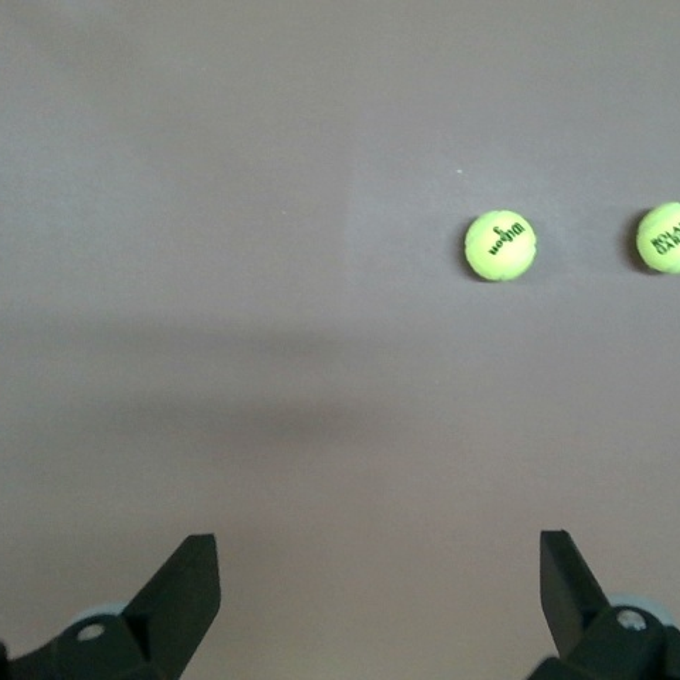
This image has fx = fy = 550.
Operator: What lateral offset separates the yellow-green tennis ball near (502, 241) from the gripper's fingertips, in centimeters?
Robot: Right 9.8 cm.
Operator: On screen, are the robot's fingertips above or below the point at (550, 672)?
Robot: Above.
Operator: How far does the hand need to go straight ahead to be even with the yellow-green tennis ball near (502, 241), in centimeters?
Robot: 38.0 cm.
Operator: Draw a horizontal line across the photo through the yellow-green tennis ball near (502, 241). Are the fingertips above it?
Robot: No.
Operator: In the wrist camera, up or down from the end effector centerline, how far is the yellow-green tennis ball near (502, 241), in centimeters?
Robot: Up 11.4 cm.
